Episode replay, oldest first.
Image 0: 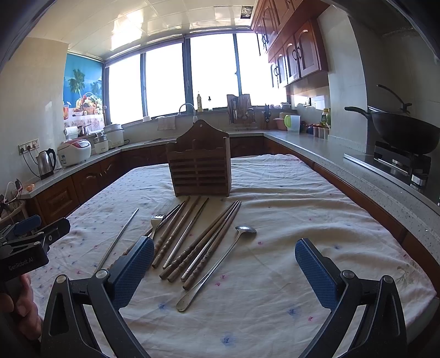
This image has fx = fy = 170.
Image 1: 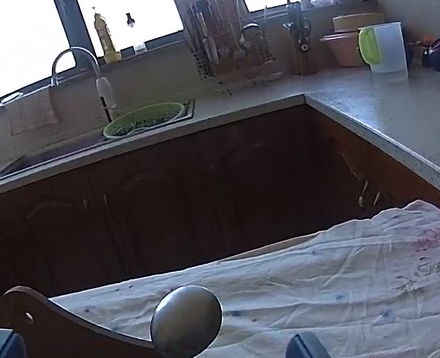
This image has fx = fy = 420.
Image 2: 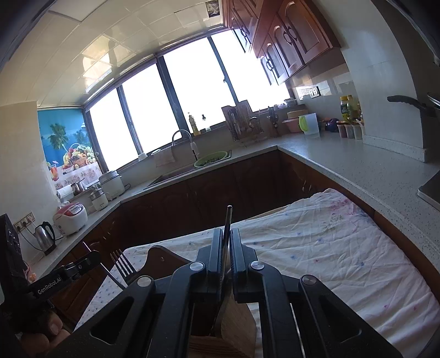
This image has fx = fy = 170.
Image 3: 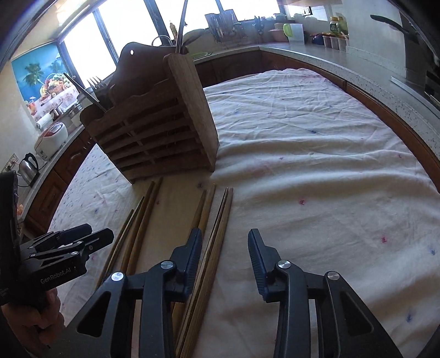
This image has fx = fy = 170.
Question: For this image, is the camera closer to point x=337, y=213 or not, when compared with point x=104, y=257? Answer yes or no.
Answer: Yes

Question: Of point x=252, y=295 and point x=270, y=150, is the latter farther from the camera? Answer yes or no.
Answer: Yes

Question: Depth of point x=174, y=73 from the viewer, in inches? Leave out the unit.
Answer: 4.6

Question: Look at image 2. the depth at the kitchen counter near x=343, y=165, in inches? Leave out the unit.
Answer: 18.3

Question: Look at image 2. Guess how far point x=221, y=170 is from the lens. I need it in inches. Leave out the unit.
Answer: 48.6

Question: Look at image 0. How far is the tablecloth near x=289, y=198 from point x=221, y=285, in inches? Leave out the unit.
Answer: 9.8

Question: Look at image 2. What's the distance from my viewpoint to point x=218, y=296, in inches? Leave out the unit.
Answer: 2.6

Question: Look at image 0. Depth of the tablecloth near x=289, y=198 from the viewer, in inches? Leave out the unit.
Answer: 14.1

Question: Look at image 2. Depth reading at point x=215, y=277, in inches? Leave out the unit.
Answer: 2.9

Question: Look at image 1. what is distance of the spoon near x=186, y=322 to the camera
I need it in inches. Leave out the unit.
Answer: 7.0

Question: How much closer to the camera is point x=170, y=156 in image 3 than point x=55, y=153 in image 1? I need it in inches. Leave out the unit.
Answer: 56.6

